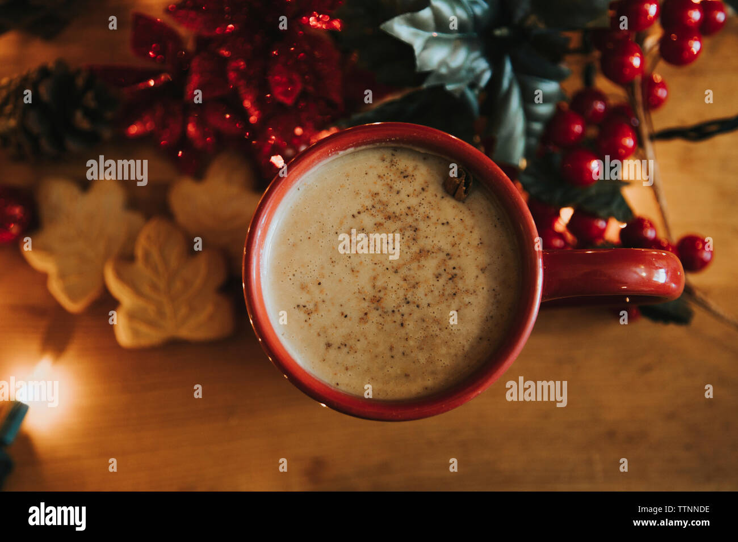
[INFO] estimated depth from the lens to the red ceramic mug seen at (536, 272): 8.7 inches
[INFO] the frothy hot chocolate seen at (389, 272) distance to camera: 8.9 inches
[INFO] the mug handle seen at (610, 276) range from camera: 8.5 inches
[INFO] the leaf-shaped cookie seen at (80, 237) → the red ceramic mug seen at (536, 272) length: 6.8 inches
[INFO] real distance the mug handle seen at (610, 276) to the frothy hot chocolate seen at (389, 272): 2.6 inches
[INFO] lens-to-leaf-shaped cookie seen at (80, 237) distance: 11.0 inches
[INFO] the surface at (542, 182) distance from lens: 11.0 inches
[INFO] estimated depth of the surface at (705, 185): 11.7 inches
